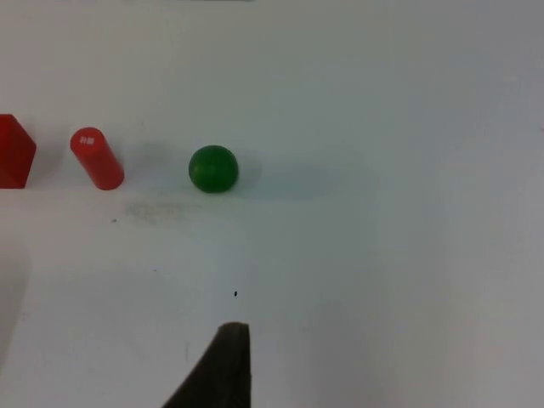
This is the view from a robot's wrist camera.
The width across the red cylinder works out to 2.6 cm.
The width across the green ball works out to 4.3 cm.
